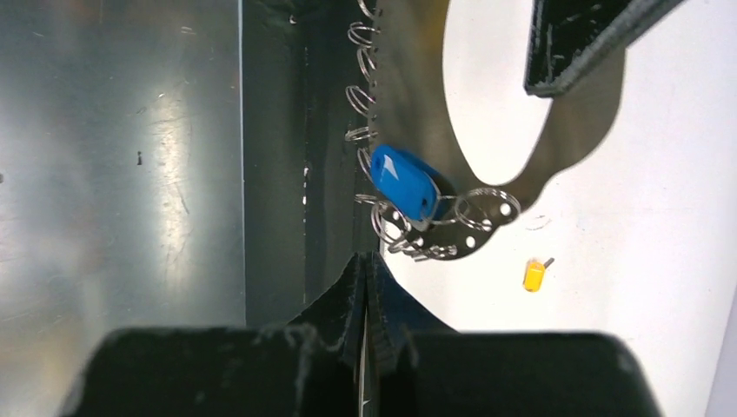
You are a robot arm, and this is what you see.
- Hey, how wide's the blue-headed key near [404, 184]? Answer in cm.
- around 2.0 centimetres
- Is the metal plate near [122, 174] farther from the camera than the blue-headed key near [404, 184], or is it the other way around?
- the metal plate
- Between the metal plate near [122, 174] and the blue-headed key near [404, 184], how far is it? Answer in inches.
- around 13.3 inches
